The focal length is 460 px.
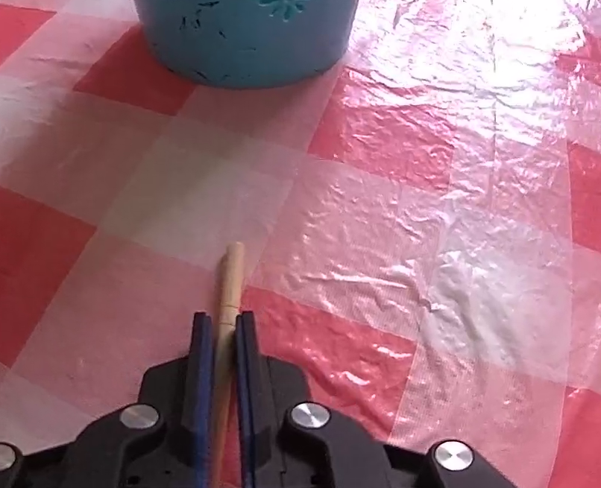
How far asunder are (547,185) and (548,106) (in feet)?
0.168

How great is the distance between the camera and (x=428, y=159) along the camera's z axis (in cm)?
16.9

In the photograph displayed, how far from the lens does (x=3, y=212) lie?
0.142m

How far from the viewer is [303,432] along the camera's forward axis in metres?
0.075

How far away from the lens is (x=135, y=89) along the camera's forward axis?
0.178 meters

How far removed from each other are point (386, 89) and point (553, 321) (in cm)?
11.6

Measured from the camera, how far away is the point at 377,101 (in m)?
0.183

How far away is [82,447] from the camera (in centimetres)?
6.4

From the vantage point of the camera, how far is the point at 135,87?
7.03 inches

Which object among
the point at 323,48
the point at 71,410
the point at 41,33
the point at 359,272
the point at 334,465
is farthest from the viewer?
the point at 41,33

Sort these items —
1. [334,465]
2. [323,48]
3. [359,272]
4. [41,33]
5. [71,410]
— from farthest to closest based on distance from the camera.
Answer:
[41,33]
[323,48]
[359,272]
[71,410]
[334,465]

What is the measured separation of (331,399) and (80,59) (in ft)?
0.603

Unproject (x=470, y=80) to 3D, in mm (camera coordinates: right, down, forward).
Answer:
(82, -74, 195)

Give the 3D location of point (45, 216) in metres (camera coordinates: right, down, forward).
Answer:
(-0.089, -0.009, 0.143)

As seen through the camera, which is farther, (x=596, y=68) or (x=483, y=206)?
(x=596, y=68)

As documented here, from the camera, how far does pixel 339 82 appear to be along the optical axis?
187 millimetres

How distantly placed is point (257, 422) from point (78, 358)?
2.77 inches

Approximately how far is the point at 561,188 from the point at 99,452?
0.182 metres

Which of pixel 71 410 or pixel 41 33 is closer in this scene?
pixel 71 410

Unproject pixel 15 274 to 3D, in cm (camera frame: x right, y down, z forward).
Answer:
(-9.4, 1.1, 13.1)

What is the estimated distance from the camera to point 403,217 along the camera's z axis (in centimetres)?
15.5

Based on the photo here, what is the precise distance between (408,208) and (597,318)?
0.270ft

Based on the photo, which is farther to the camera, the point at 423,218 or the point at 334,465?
the point at 423,218
